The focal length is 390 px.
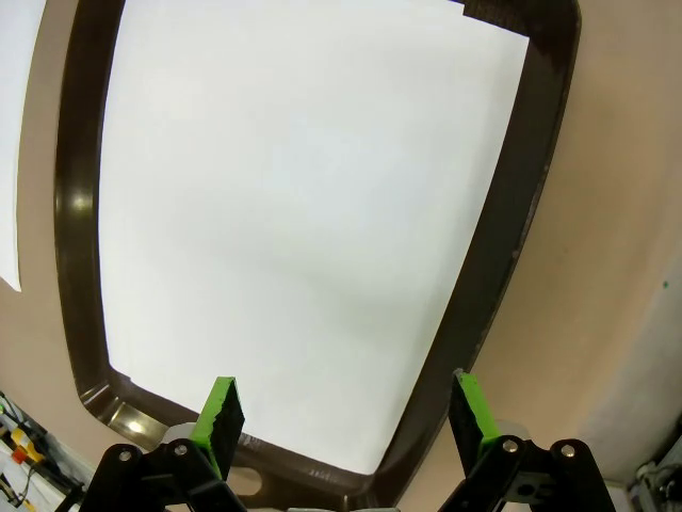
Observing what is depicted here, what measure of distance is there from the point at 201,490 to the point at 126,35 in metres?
0.256

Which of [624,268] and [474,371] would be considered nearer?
[624,268]

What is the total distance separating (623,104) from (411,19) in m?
0.119

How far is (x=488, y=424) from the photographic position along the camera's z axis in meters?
0.101

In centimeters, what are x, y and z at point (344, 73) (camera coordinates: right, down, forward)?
(0.0, -9.8, 17.6)

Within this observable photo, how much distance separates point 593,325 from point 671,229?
7.6cm

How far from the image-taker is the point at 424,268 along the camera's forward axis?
20.0 cm

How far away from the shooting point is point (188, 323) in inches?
9.76

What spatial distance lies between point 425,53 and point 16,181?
35.5cm

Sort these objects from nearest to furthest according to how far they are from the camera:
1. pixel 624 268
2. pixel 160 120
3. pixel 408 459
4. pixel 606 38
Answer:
pixel 606 38, pixel 624 268, pixel 160 120, pixel 408 459

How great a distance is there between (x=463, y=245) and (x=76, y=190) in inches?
10.05

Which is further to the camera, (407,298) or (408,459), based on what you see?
(408,459)

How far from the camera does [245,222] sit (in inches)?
8.42

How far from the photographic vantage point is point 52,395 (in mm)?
351

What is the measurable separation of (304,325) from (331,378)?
0.129 ft

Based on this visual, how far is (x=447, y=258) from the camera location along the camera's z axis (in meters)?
0.196

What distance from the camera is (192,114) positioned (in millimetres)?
199

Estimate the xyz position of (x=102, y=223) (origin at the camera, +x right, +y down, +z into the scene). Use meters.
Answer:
(-0.174, -0.032, 0.238)

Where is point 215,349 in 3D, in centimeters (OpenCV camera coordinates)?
(-8.8, 5.5, 25.0)

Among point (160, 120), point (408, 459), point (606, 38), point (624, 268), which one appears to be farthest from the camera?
point (408, 459)

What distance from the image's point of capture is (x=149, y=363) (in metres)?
0.272

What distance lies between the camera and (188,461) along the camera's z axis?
0.086m

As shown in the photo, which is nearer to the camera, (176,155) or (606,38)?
(606,38)
